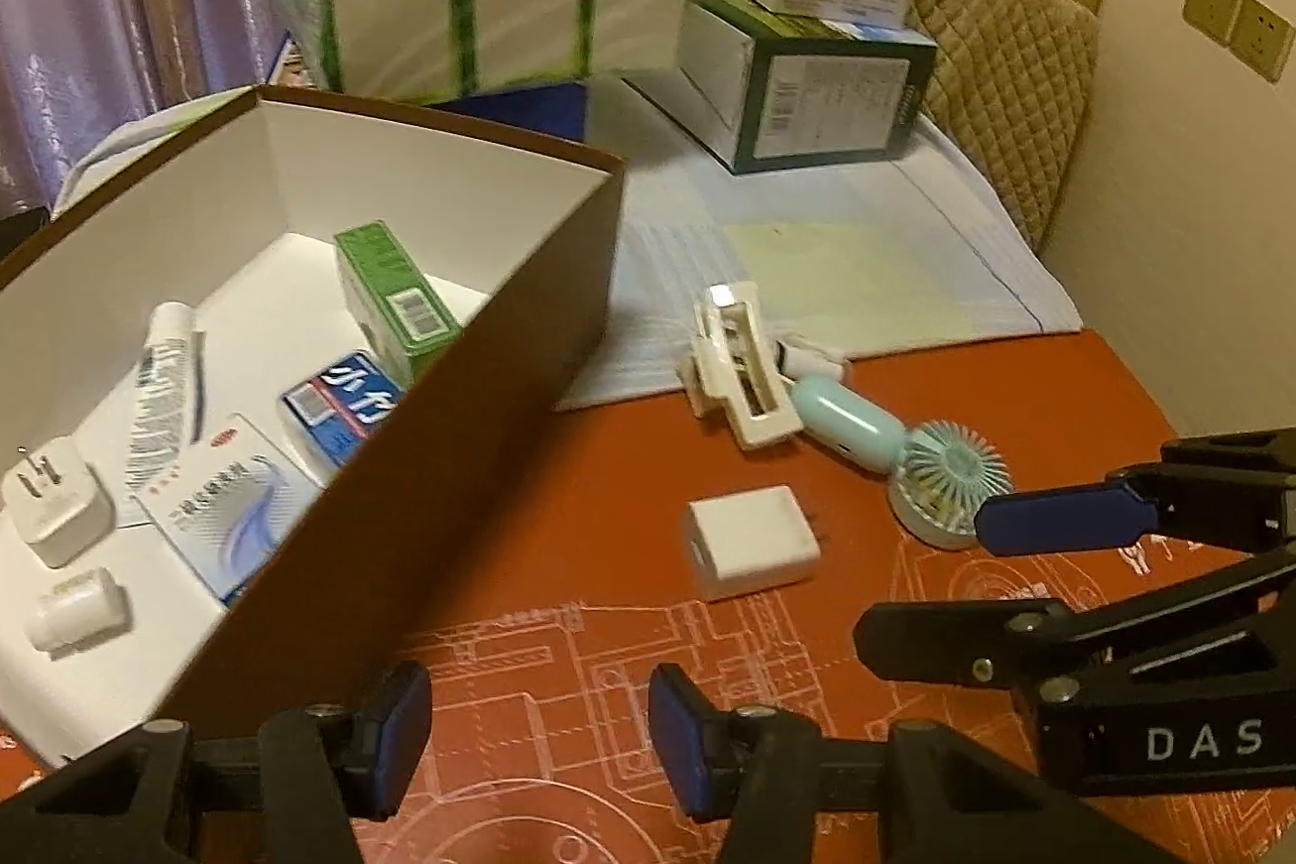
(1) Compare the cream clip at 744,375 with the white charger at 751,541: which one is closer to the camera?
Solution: the white charger
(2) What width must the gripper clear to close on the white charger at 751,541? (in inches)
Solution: 2.2 in
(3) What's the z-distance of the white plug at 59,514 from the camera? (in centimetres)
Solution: 30.0 cm
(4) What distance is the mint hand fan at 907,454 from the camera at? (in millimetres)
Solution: 339 mm
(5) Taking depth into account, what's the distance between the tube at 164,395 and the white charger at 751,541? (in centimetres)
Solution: 30.8 cm
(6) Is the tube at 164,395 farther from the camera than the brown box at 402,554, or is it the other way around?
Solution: the tube
